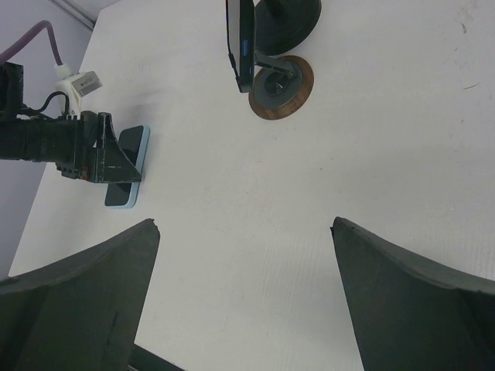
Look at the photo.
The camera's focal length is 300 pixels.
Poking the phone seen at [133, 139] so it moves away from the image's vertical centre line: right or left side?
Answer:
Right
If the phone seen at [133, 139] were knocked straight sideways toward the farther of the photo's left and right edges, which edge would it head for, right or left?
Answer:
Right
